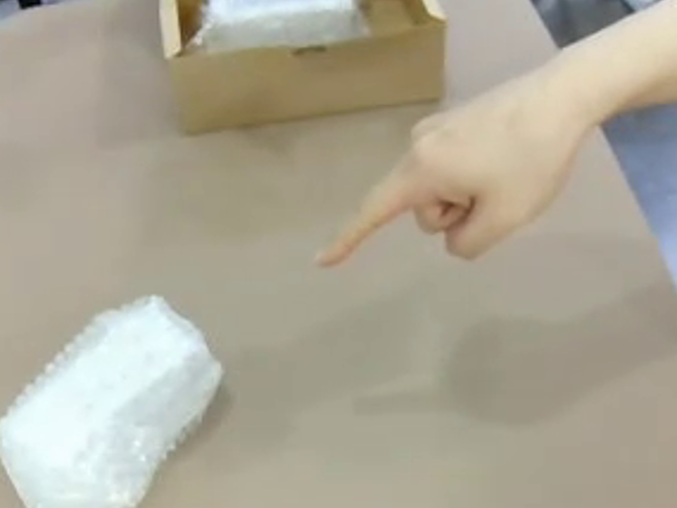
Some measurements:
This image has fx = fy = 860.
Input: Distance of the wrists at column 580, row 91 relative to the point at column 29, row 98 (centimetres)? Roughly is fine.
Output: 59cm
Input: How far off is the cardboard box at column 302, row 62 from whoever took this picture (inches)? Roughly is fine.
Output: 29in
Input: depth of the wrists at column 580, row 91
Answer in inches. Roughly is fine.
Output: 18in
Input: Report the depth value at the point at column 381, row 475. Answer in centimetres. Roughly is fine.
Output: 54cm
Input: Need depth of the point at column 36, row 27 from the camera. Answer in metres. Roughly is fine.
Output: 0.94m
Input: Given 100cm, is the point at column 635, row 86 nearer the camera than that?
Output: Yes
